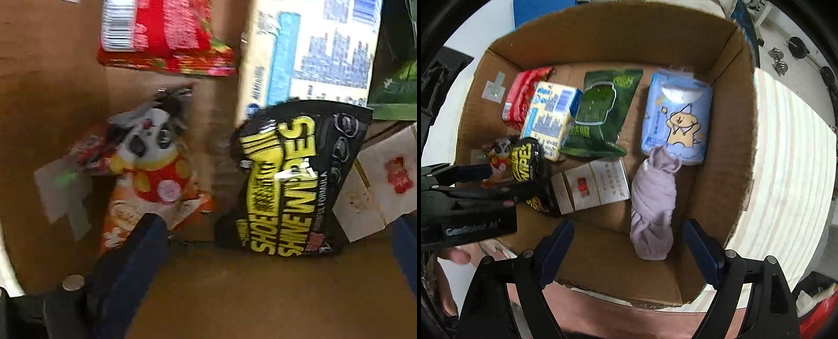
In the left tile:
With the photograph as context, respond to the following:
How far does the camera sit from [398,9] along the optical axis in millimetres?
119

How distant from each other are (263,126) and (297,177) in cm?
2.7

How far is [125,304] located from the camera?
85 millimetres

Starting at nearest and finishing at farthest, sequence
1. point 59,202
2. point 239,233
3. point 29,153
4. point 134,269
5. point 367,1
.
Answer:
1. point 134,269
2. point 367,1
3. point 29,153
4. point 59,202
5. point 239,233

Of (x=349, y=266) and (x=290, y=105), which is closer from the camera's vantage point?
(x=290, y=105)

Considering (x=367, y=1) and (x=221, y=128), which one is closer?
(x=367, y=1)

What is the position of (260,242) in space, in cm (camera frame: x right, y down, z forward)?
(3.0, 4.5, 19.1)

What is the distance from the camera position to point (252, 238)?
18.9cm

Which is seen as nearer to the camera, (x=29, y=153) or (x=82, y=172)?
(x=29, y=153)

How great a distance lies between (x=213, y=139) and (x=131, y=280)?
0.118m

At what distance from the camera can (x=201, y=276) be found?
0.189 metres

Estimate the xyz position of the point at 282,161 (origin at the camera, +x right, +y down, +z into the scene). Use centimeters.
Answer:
(3.2, -0.3, 13.4)

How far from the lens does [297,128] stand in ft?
0.425

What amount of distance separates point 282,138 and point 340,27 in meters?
0.056

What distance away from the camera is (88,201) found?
0.187 metres

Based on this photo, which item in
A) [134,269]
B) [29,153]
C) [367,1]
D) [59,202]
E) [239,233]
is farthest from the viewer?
[239,233]

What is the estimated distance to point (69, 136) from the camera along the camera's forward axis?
16.7 centimetres

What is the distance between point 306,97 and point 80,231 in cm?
14.7

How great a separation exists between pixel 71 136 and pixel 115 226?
5.5 cm

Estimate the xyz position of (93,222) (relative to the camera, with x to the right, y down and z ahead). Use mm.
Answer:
(-73, 34, 191)

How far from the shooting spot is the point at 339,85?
129 mm

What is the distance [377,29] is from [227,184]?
4.95 inches

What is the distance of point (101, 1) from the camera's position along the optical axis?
0.173 m
